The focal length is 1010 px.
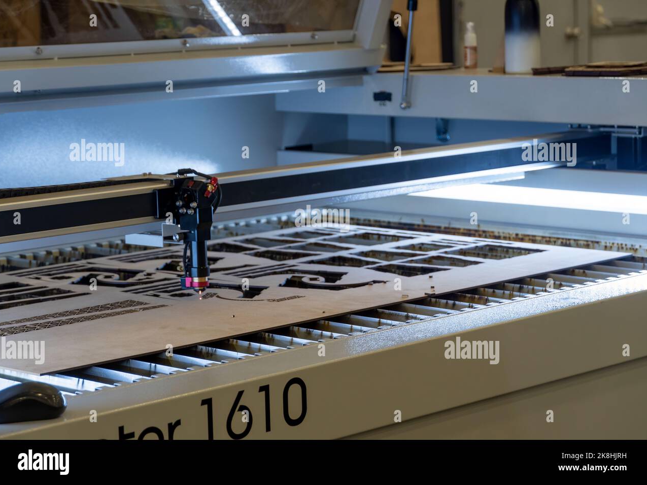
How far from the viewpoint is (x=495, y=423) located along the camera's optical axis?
5.86 feet

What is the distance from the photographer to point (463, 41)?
11.7ft

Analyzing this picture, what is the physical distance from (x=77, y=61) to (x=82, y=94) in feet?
0.37

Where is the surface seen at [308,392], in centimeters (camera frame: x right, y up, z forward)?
(-2, -23, 153)

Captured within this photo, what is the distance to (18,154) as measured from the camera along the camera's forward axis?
275 centimetres

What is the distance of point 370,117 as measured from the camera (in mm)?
3447

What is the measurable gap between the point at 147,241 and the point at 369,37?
1361 millimetres

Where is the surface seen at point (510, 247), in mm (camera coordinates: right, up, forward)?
(453, -12, 2452)

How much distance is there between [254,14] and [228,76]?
0.18 meters

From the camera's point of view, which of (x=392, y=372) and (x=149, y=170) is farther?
(x=149, y=170)

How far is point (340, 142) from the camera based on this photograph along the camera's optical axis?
3.50m

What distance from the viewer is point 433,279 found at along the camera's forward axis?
2.12 meters

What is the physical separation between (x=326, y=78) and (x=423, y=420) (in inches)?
59.5

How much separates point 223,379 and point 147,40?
51.3 inches

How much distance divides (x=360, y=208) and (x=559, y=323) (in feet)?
4.35

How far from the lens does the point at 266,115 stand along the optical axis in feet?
11.0

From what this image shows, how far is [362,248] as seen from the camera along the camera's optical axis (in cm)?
250

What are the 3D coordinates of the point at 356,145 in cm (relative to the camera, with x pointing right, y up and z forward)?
(11, 32, 338)

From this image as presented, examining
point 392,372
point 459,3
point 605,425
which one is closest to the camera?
point 392,372

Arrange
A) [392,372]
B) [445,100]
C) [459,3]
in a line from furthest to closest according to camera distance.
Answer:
1. [459,3]
2. [445,100]
3. [392,372]

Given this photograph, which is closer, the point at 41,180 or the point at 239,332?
the point at 239,332

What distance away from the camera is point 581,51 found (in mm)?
3782

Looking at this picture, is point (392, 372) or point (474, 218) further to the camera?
point (474, 218)
